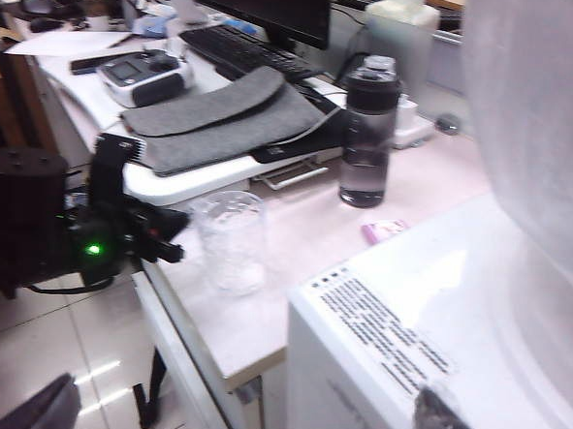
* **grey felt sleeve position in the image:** (227, 116)
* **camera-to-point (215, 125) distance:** 28 inches.
